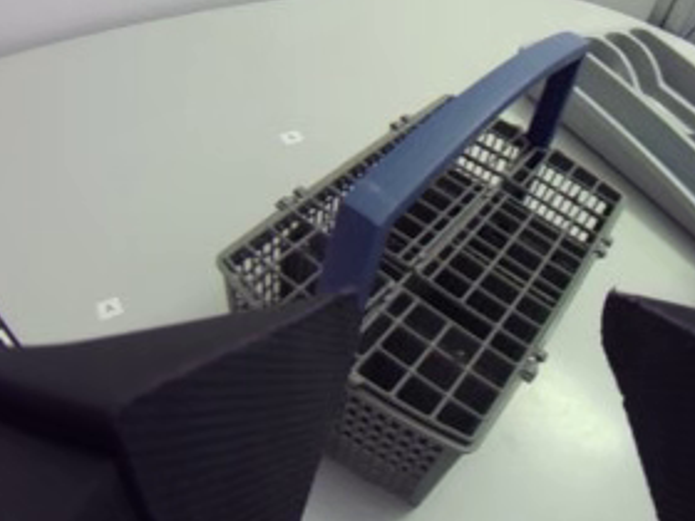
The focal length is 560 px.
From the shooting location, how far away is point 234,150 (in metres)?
0.493

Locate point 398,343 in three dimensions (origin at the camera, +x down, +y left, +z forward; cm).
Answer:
(3.8, -2.2, 25.8)

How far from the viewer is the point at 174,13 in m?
0.642

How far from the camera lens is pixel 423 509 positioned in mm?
318

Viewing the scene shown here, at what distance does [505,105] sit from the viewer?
0.218m

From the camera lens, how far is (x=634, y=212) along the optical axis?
506 millimetres

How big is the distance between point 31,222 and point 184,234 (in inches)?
5.36

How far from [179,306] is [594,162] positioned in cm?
43.3

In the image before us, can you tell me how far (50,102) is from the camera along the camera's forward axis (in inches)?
19.61

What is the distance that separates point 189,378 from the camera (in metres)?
0.059

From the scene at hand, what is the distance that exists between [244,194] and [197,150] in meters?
0.070

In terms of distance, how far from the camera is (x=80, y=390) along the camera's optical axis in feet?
0.168

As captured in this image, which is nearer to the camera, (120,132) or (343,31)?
(120,132)

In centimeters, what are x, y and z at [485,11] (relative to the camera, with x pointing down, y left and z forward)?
(-36.3, -19.3, 74.5)

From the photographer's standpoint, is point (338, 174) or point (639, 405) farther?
point (338, 174)

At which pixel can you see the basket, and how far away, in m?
[433, 281], 0.280 m

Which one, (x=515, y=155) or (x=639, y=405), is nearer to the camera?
(x=639, y=405)

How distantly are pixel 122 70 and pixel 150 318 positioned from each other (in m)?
0.302
